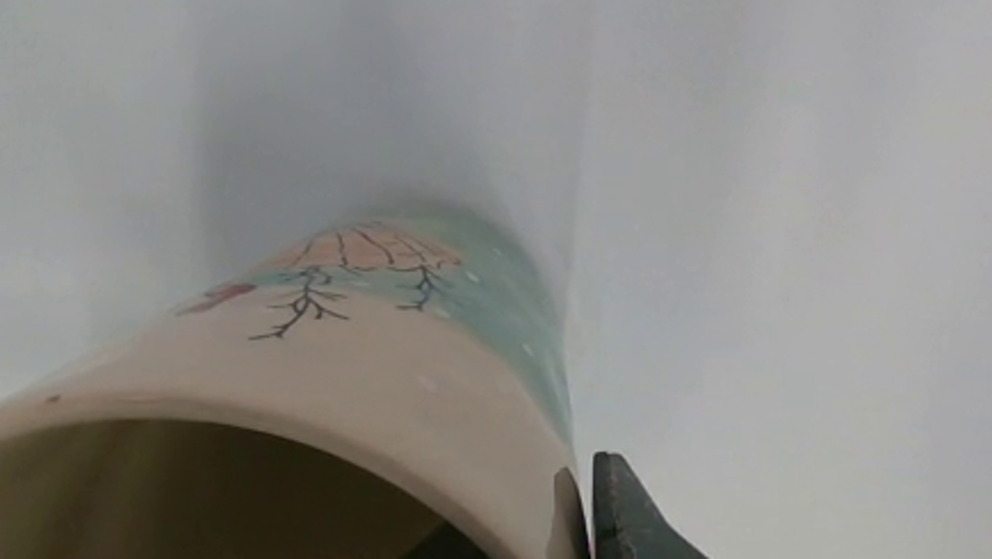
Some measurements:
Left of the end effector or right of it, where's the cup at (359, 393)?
left
